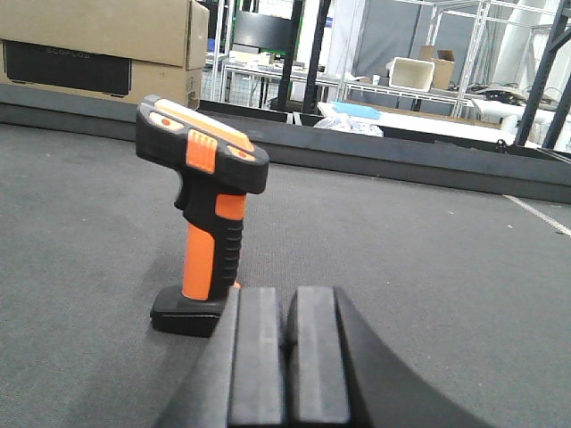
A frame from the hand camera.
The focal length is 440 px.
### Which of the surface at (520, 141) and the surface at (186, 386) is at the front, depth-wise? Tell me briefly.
The closer one is the surface at (186, 386).

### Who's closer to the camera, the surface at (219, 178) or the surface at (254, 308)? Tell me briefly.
The surface at (254, 308) is the nearer one.

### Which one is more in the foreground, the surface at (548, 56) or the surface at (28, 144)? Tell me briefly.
The surface at (28, 144) sits closer.

